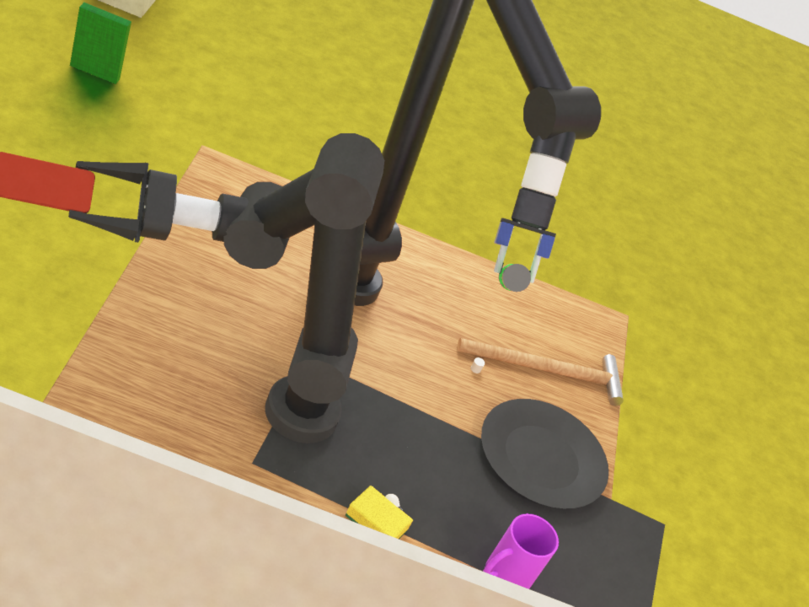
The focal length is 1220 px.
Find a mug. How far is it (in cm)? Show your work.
Location: (518, 560)
Edges: (502, 537), (545, 565)
Size in pixels = √((545 − 502)² + (565 − 537)²) = 51 px
Physical size ≈ 7.7 cm
Depth = focal length × physical size / size in pixels = 1220 × 7.7 / 51 = 184.2 cm
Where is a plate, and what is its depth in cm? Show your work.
Location: (544, 453)
Edges: (487, 415), (603, 492)
Size in pixels = √((603 − 487)² + (492 − 415)²) = 139 px
Physical size ≈ 24.1 cm
Depth = focal length × physical size / size in pixels = 1220 × 24.1 / 139 = 211.5 cm
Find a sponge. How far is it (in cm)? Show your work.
Location: (378, 513)
Edges: (356, 499), (401, 536)
Size in pixels = √((401 − 356)² + (536 − 499)²) = 58 px
Physical size ≈ 9.1 cm
Depth = focal length × physical size / size in pixels = 1220 × 9.1 / 58 = 191.4 cm
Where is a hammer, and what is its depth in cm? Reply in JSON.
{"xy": [552, 366], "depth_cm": 230.4}
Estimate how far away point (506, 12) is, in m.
1.837
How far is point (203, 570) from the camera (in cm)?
144.6
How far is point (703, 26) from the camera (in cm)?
592.2
